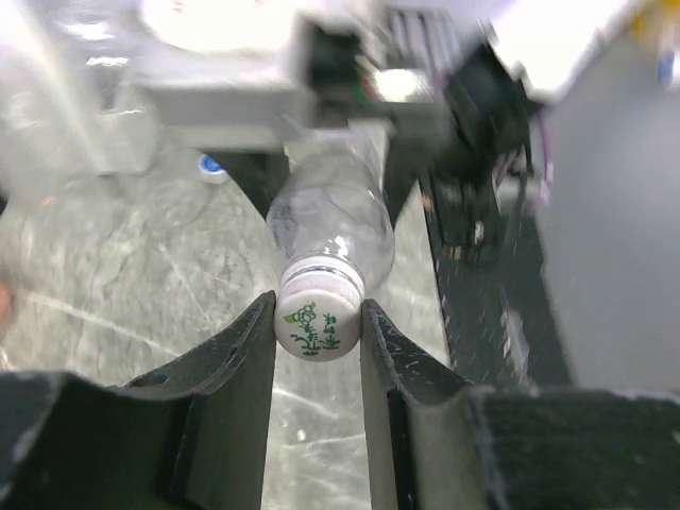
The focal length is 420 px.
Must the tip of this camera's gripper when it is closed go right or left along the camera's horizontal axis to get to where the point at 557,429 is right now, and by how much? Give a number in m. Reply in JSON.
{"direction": "right", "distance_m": 0.023}

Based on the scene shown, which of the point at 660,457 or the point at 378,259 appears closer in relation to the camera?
the point at 660,457

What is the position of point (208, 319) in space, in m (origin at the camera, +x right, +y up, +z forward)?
(-0.113, -0.054, 0.363)

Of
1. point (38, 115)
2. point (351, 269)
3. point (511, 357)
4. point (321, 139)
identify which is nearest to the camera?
point (351, 269)

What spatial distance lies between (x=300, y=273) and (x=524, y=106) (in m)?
0.29

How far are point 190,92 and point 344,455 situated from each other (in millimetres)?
305

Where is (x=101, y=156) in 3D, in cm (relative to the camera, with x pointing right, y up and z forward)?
(-19.6, 8.4, 34.1)

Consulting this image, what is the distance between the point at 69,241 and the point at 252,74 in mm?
360

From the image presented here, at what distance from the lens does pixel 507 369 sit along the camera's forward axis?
0.38 metres

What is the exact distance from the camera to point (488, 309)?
0.40 meters

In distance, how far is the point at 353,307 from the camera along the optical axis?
13.6 cm

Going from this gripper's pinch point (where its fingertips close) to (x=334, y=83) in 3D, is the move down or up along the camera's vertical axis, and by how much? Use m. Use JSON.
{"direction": "up", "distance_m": 0.062}

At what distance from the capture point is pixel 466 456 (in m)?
0.04

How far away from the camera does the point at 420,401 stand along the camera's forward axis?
0.06 meters

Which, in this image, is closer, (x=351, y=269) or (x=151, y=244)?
(x=351, y=269)

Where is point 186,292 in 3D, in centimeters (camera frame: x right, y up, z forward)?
(-13.6, -3.1, 37.1)

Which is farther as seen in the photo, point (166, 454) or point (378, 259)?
point (378, 259)

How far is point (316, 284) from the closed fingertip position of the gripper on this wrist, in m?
0.02

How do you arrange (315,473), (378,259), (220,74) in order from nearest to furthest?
(220,74) → (378,259) → (315,473)

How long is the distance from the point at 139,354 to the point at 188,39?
0.31 meters

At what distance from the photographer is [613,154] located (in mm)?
526

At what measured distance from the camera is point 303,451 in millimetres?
327

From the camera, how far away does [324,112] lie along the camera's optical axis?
162mm

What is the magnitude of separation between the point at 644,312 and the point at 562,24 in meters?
0.30

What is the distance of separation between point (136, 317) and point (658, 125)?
0.69 metres

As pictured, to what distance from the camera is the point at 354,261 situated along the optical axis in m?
0.16

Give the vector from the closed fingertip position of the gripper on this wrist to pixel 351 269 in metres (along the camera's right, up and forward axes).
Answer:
(0.010, 0.013, 0.001)
